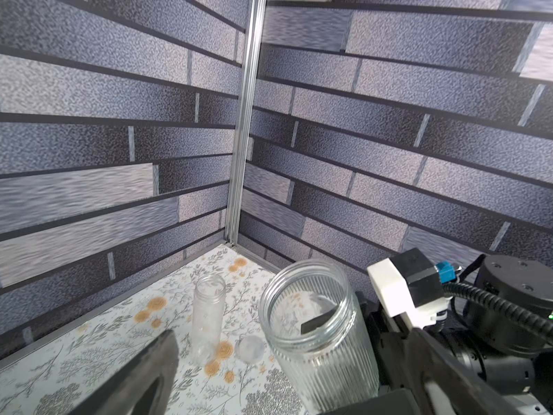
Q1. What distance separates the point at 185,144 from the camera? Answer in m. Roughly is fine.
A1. 0.64 m

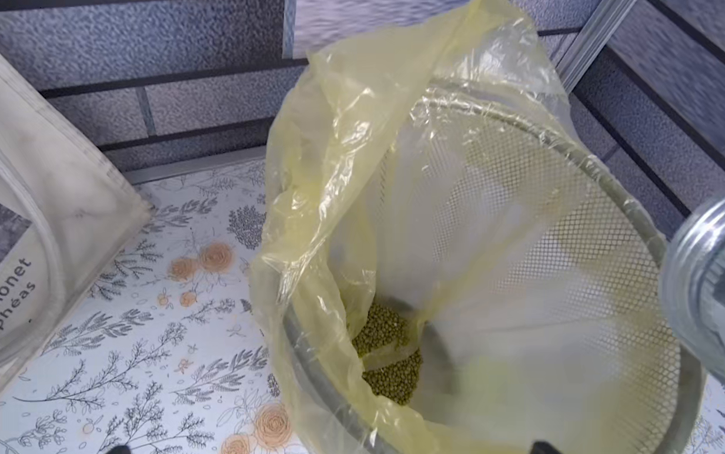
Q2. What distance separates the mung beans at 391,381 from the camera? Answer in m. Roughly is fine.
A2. 0.42 m

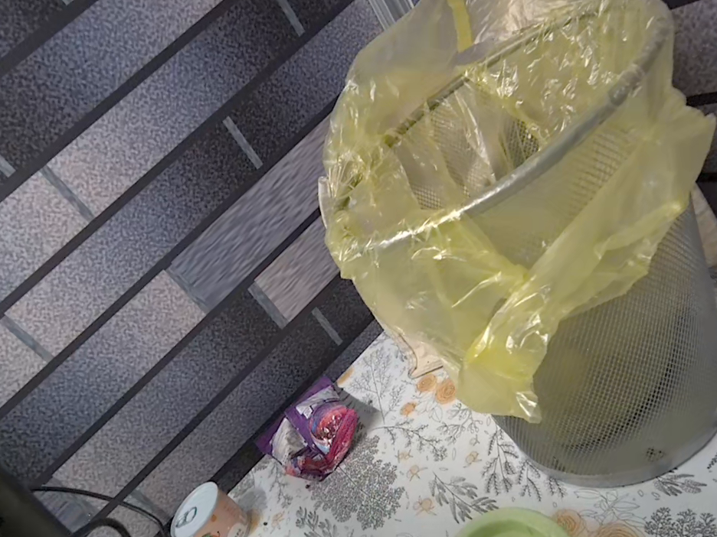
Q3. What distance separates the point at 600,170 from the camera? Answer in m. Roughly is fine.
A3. 0.26 m

